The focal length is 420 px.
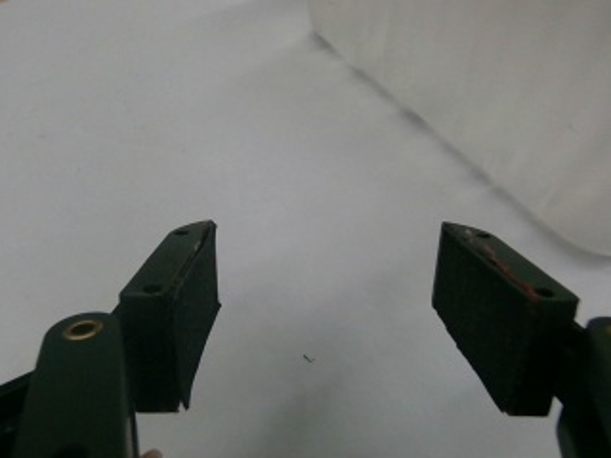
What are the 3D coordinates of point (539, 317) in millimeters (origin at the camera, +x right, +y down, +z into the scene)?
(39, 15, 71)

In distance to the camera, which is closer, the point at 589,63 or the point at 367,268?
the point at 589,63

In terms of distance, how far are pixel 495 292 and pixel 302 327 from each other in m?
0.085

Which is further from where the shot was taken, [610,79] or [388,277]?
[388,277]

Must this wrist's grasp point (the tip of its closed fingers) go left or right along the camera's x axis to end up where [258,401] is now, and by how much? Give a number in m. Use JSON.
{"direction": "left", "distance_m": 0.020}

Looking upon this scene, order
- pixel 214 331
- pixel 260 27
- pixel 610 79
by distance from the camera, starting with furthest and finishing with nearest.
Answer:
1. pixel 260 27
2. pixel 214 331
3. pixel 610 79

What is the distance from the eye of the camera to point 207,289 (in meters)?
0.093

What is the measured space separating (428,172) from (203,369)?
13.0cm

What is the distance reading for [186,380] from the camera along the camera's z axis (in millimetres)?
77

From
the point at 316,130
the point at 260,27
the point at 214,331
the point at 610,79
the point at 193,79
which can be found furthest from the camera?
the point at 260,27

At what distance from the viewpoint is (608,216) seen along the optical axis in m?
0.149

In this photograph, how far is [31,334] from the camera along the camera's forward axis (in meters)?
0.154

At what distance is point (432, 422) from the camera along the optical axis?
134mm

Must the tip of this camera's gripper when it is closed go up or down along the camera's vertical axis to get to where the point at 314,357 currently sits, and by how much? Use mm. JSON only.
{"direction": "down", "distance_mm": 38}

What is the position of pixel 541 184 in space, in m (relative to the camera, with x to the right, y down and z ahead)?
(0.091, -0.017, 0.164)

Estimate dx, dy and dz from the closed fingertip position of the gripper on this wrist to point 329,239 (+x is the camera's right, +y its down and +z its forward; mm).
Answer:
(6, -3, 61)

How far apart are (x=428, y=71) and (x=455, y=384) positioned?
130 mm

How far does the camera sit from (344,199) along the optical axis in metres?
0.187

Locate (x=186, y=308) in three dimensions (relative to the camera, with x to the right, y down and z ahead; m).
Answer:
(-0.022, 0.015, 0.077)

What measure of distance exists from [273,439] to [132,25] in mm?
277

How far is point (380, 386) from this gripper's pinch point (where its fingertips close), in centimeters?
5.7

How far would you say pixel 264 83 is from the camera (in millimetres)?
236

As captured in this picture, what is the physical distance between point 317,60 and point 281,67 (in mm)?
22

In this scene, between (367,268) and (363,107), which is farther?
(363,107)

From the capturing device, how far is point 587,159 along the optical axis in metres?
0.142

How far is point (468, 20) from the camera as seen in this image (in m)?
0.154

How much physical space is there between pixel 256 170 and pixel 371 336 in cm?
9.5
